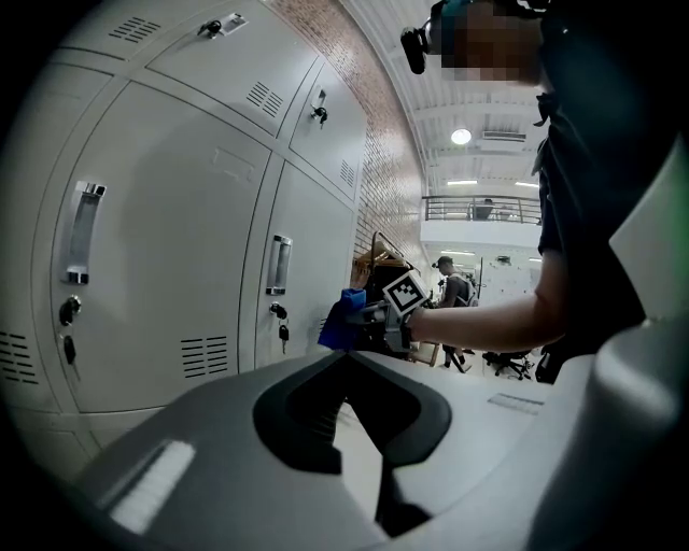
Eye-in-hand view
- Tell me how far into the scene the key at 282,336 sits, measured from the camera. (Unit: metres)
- 0.287 metres
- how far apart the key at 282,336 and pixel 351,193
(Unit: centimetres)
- 46.0 centimetres
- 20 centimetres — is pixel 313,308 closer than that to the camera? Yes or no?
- No
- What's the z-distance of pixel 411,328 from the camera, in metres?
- 0.311 metres
